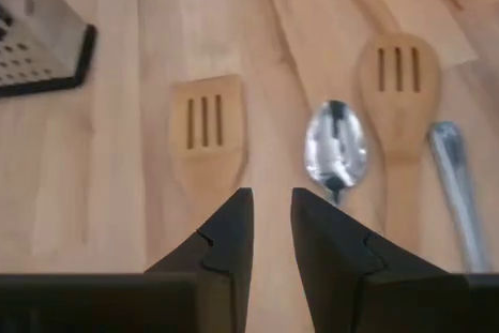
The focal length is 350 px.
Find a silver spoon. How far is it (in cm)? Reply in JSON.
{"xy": [335, 155], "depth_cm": 23.1}
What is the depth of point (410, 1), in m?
0.30
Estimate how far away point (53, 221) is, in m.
0.27
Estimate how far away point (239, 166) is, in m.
0.25
